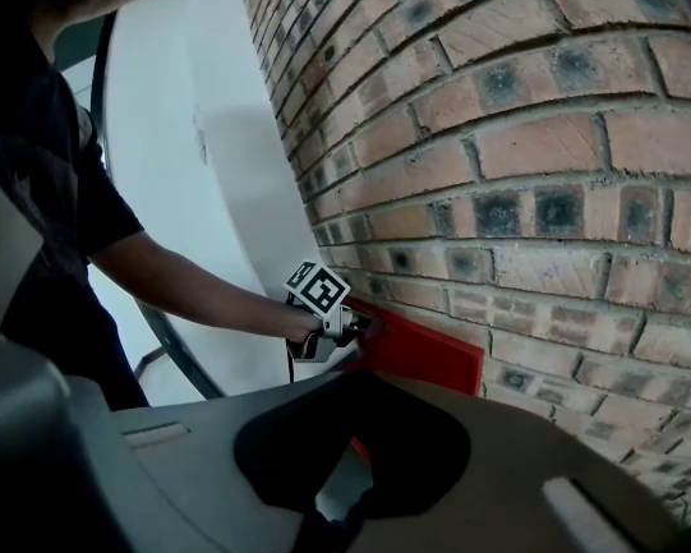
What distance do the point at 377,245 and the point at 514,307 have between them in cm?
23.0

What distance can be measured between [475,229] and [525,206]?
0.060 m

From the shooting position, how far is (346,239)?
1.333 feet

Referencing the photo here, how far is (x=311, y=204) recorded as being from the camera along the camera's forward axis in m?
0.465

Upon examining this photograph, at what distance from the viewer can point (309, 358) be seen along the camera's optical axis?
0.305 m

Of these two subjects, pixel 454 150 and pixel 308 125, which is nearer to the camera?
pixel 454 150

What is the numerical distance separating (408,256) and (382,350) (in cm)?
30.5

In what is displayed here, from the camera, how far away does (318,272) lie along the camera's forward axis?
0.290 meters

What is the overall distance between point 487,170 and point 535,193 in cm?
5.2

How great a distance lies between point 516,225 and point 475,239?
4.9 cm

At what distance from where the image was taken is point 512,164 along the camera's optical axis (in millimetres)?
127

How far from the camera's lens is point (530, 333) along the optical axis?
0.567 ft

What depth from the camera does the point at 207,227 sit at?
51.7 cm

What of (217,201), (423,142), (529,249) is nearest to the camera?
(529,249)

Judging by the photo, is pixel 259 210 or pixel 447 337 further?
pixel 259 210

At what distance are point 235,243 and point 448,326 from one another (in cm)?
60.4

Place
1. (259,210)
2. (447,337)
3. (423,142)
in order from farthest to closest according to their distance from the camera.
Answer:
1. (259,210)
2. (447,337)
3. (423,142)

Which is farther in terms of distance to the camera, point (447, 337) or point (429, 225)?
point (447, 337)

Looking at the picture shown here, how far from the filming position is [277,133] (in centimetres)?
43.2

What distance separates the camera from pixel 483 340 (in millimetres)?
237

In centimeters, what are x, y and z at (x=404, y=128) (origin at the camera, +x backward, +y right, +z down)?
(-19.6, 6.9, -18.2)

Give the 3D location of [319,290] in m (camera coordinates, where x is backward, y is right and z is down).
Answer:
(-0.288, -0.038, 0.021)

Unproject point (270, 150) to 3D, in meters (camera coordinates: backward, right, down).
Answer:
(-0.436, -0.199, -0.324)
